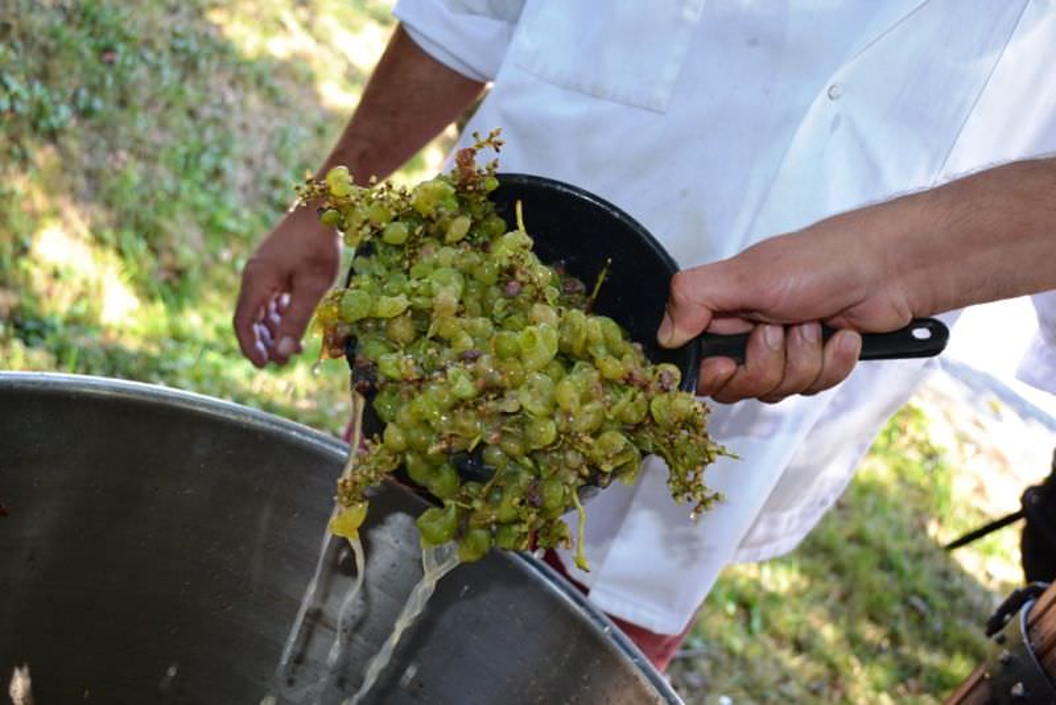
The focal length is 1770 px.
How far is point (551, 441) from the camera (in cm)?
105.3
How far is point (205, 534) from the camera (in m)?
1.204
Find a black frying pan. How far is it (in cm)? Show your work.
Pixel: (638, 280)
Endpoints: (500, 211), (933, 354)
Span in pixels = sqrt((933 - 500)^2 + (354 - 211)^2) = 456 px
Physical span: about 31.1 cm
Distance = focal length * physical span / span in pixels = 1770 * 31.1 / 456 = 120.7 cm
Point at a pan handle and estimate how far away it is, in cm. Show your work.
Pixel: (871, 342)
Endpoints: (697, 345), (948, 339)
Span in pixels = sqrt((948 - 697)^2 + (345 - 339)^2) = 251 px
Physical span: about 16.9 cm
Distance = focal length * physical span / span in pixels = 1770 * 16.9 / 251 = 119.2 cm
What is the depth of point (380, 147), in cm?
152.6
